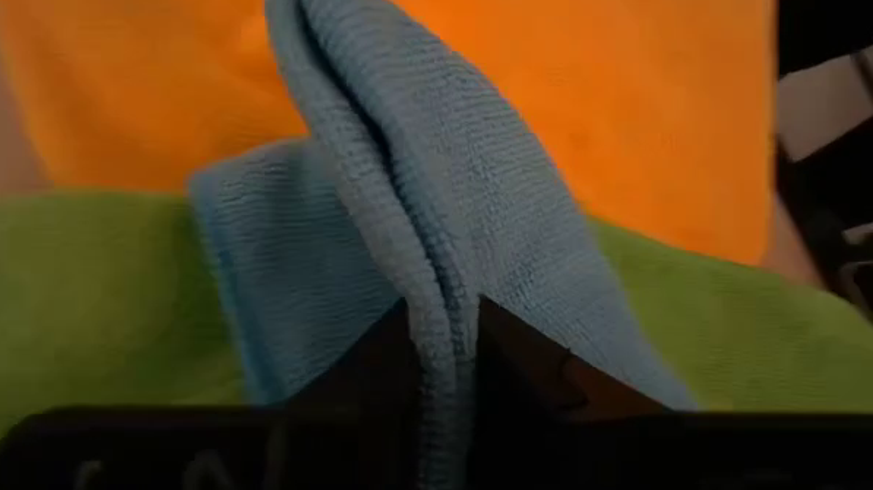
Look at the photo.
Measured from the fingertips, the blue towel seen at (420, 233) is 3 centimetres away.
